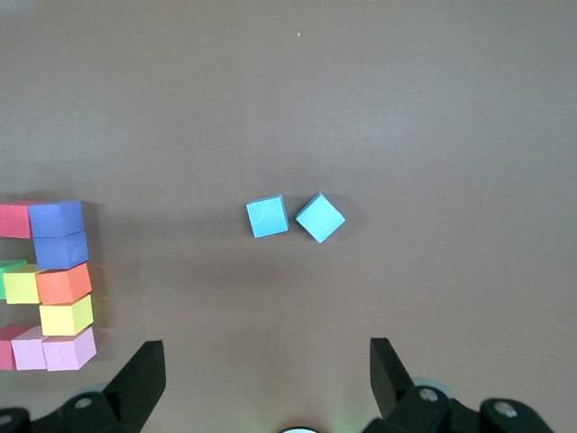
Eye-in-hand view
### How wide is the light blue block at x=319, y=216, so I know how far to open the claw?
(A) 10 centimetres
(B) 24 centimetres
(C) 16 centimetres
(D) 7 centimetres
(D) 7 centimetres

